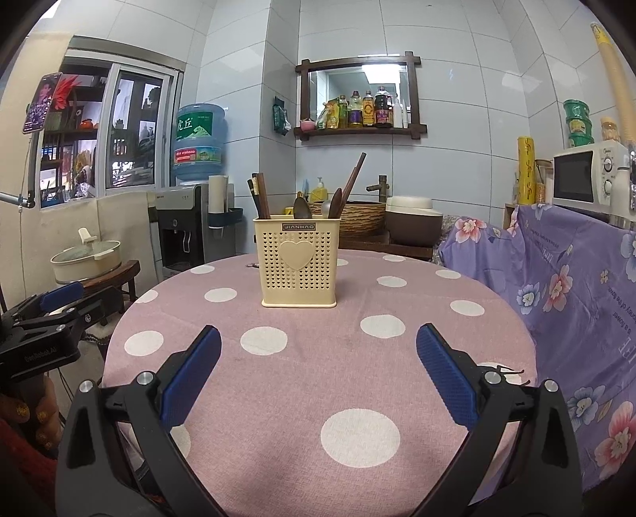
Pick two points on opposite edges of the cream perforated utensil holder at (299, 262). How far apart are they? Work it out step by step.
True size ≈ 13.0 cm
Edges: (258, 260), (336, 262)
Apparent size = √((336 - 258)² + (262 - 260)²) = 78 px
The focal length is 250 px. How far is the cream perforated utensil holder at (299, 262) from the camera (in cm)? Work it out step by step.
Distance = focal length · true size / apparent size = 250 · 13.0 / 78 = 41.7 cm
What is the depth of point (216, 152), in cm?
103.5
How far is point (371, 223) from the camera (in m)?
1.033
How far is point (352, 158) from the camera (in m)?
1.328
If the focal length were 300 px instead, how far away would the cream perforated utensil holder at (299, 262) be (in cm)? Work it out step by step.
Distance = focal length · true size / apparent size = 300 · 13.0 / 78 = 50.0 cm
